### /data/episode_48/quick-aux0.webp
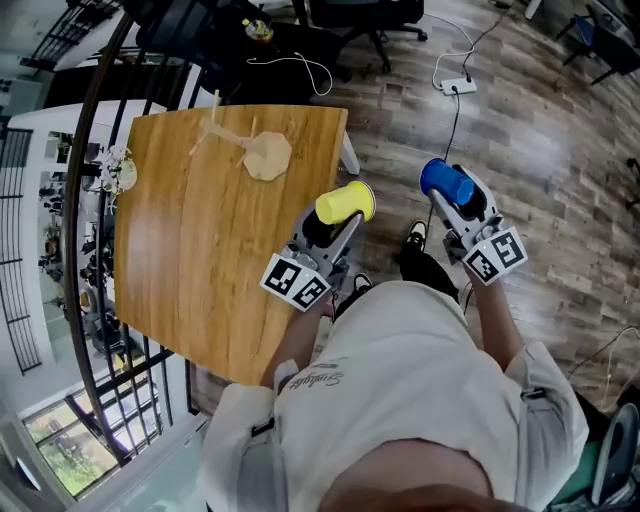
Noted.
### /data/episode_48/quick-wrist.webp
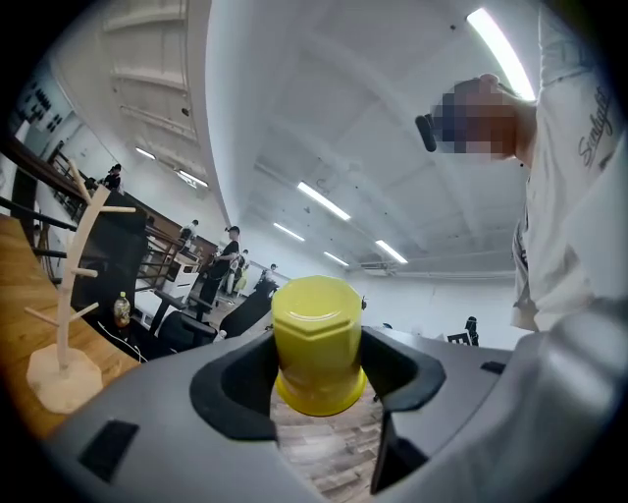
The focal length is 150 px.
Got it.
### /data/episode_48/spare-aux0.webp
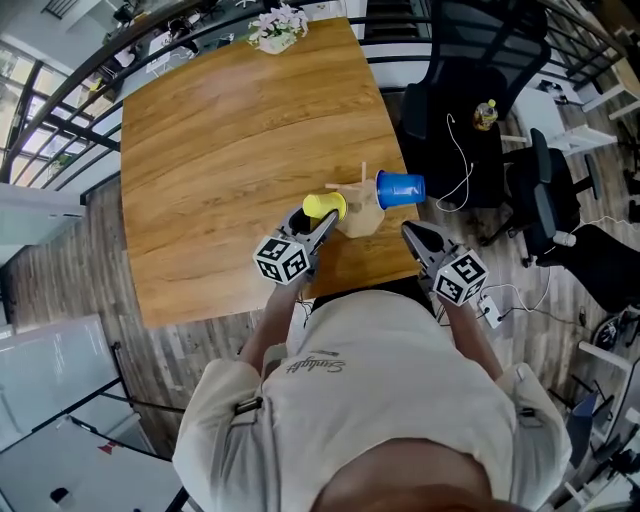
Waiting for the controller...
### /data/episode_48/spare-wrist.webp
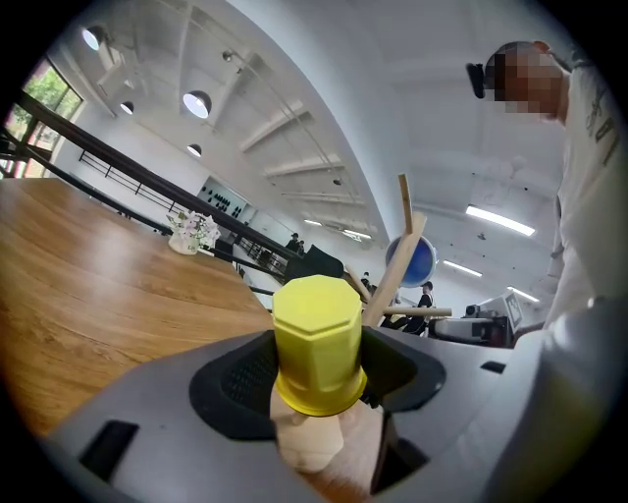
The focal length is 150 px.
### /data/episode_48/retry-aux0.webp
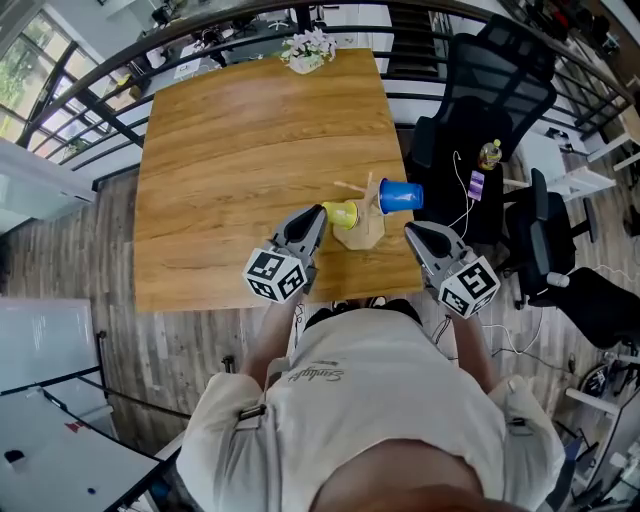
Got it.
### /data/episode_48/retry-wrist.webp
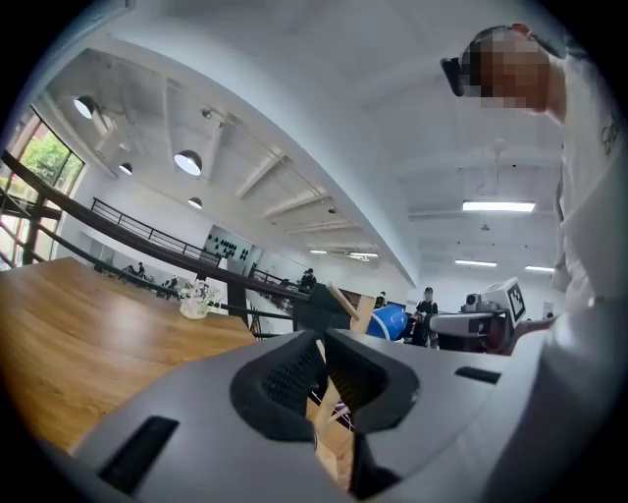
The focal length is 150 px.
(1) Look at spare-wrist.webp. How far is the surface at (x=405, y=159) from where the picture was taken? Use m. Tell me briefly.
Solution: 2.34 meters, roughly.
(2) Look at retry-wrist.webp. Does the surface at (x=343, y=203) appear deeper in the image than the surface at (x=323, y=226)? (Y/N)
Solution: N
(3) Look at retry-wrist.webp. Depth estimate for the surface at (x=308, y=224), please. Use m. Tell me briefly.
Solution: It's roughly 6.39 meters from the lens.
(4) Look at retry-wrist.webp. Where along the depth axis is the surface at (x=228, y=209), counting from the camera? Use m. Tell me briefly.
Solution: Roughly 6.04 meters from the viewpoint.
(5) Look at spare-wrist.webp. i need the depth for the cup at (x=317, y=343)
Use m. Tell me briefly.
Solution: Approximately 0.07 meters.
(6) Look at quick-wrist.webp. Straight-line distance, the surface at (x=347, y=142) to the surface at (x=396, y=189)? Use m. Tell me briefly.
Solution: About 1.47 meters.
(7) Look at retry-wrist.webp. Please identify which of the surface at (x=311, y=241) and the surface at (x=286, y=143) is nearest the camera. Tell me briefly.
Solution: The nearer one is the surface at (x=286, y=143).
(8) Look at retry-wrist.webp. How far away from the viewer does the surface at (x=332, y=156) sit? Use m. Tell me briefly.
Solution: It's about 1.48 meters away.
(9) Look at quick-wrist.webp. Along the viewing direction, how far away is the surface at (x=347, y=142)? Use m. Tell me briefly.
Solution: I'd say 2.40 meters.
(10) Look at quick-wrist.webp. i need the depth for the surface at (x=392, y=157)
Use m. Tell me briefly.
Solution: Estimated at 2.33 meters.
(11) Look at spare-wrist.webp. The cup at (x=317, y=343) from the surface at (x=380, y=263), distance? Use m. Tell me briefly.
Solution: Straight line: 6.32 meters.
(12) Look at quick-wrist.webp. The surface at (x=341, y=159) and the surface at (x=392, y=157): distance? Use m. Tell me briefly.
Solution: About 1.02 meters apart.
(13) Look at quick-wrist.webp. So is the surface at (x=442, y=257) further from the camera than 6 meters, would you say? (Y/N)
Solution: N
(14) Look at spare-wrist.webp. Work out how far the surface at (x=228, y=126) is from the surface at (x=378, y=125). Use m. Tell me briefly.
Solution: I get 5.37 meters.
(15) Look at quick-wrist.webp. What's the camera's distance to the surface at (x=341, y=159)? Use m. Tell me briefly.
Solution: Roughly 2.80 meters from the viewpoint.
